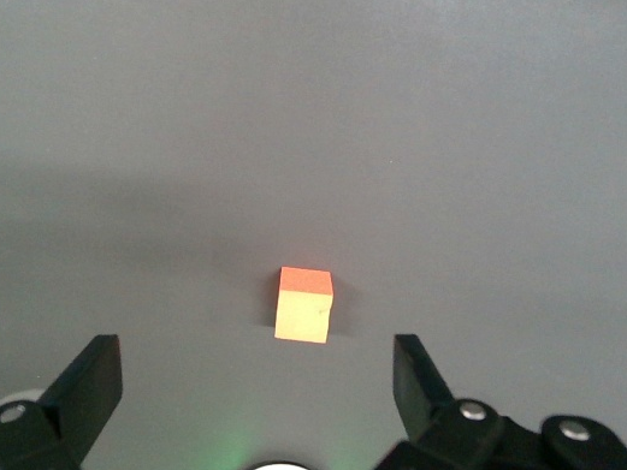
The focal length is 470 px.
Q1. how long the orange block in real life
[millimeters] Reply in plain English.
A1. Best guess, 84 millimetres.

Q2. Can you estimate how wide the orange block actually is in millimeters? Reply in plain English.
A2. 58 millimetres or so.

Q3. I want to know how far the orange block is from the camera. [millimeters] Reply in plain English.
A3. Maybe 521 millimetres.

